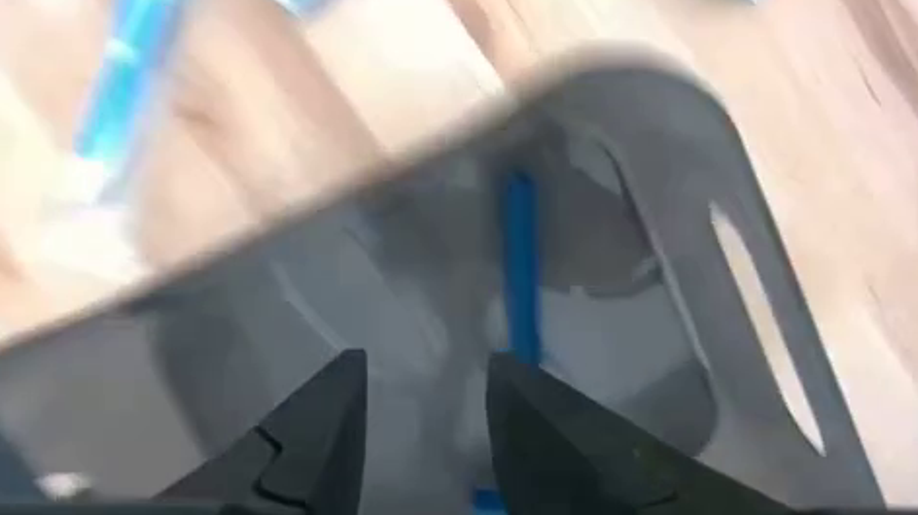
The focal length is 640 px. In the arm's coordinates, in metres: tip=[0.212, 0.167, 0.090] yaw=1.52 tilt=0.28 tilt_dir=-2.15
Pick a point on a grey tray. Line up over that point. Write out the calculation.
Grey tray: pixel (695, 205)
Spot straight below the gripper: (487, 256)
Error right in the image ~ 0.060 m
Error up in the image ~ 0.018 m
Image right, in the arm's axes = (cos(yaw), sin(yaw)) = (cos(1.52), sin(1.52)) = (0.051, 0.999)
Image up, in the arm's axes = (-sin(yaw), cos(yaw)) = (-0.999, 0.051)
Move = error right * image right + error up * image up = 0.060 * (0.051, 0.999) + 0.018 * (-0.999, 0.051) = (-0.015, 0.061) m
Goal = tip + move = (0.212, 0.167) + (-0.015, 0.061) = (0.197, 0.228) m
Distance to move = sqrt((-0.015)**2 + 0.061**2) = 0.063 m
Lined up to begin with (within 0.02 m)? 0.063 >= 0.02, so no
